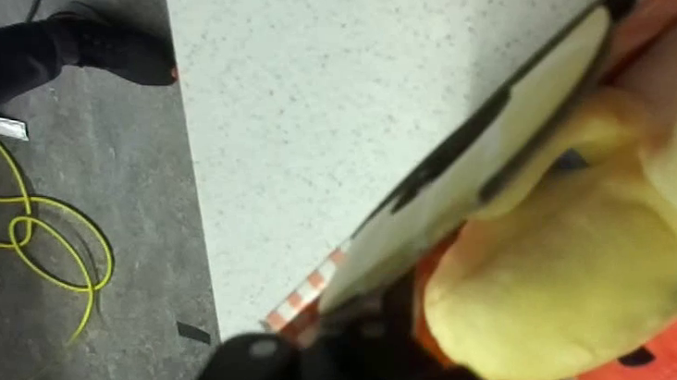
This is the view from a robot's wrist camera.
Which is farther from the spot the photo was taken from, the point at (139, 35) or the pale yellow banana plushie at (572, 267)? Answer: point at (139, 35)
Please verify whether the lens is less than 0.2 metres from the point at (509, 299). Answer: Yes.
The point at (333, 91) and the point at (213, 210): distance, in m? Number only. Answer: 0.093
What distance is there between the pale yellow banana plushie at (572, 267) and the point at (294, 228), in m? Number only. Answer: 0.170
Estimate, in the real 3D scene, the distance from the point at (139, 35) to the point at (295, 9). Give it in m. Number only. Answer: 1.214
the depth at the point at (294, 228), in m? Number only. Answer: 0.305
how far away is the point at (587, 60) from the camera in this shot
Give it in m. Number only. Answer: 0.107
